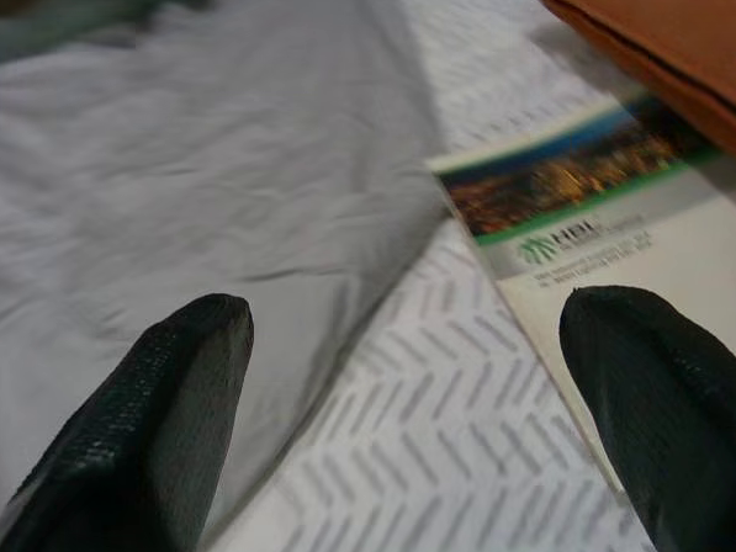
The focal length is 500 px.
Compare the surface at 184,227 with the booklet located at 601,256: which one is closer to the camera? booklet located at 601,256
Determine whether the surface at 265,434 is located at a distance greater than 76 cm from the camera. no
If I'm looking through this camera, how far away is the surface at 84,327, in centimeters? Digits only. 38.7
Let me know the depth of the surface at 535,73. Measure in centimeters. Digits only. 48.3
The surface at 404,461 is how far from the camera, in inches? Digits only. 11.3
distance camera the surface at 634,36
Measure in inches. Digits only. 13.9
